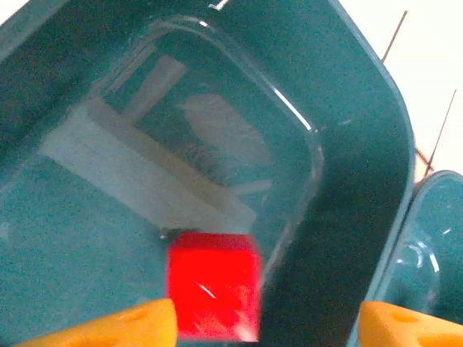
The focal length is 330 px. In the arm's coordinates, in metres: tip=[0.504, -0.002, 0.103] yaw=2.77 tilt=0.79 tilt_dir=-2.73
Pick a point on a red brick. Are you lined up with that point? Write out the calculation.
Red brick: pixel (214, 282)
Spot straight below the gripper: (214, 294)
Error right in the image ≈ 0.001 m
Error up in the image ≈ 0.004 m
Image right, in the arm's axes = (cos(yaw), sin(yaw)) = (cos(2.77), sin(2.77)) = (-0.932, 0.363)
Image up, in the arm's axes = (-sin(yaw), cos(yaw)) = (-0.363, -0.932)
Move = error right × image right + error up × image up = 0.001 × (-0.932, 0.363) + 0.004 × (-0.363, -0.932) = (-0.002, -0.003) m
Goal = tip + move = (0.504, -0.002) + (-0.002, -0.003) = (0.502, -0.005) m
Length of the move = √((-0.002)² + (-0.003)²) = 0.004 m
Lined up (within 0.02 m)? 0.004 < 0.02, so yes
